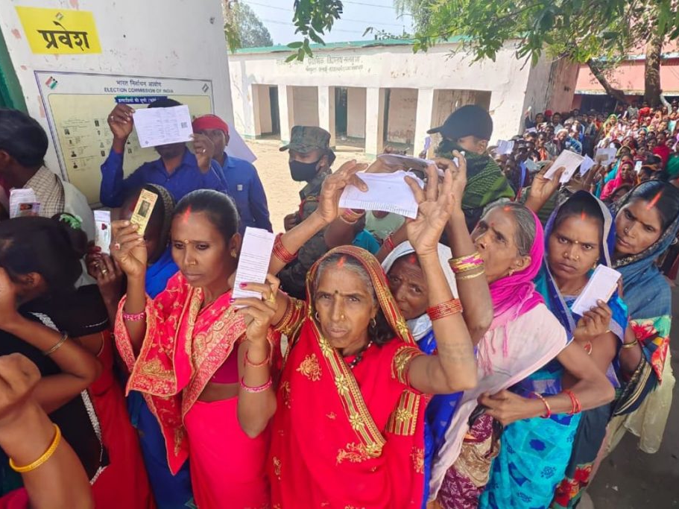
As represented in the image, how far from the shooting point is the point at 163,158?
293 cm

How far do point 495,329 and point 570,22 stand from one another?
2601mm

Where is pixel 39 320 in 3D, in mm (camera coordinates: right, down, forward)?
(-1226, 271, 1536)

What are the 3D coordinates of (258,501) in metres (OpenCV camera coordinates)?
(-0.42, 1.27, 1.93)

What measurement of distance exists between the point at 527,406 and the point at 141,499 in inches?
81.7

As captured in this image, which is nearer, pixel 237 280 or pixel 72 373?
pixel 237 280

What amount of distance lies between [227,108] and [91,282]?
1933mm

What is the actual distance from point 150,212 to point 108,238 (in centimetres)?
26

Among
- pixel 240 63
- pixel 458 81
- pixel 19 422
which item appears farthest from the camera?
pixel 240 63

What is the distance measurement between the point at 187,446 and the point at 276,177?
33.9 feet

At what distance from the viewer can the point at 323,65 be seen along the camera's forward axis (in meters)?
14.9

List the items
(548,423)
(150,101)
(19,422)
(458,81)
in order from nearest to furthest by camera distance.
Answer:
(19,422) < (548,423) < (150,101) < (458,81)

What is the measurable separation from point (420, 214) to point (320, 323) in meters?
0.64

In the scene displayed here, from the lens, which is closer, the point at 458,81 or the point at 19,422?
the point at 19,422

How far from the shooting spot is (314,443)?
63.5 inches

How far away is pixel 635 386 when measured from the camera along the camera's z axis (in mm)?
2179

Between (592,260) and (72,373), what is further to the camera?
(592,260)

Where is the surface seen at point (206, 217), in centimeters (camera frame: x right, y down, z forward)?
(-61, -17, 170)

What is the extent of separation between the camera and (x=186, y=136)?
2.56 meters

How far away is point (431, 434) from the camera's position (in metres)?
1.85

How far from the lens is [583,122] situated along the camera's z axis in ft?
44.6

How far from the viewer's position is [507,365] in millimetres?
1804

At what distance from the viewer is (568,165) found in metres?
2.50
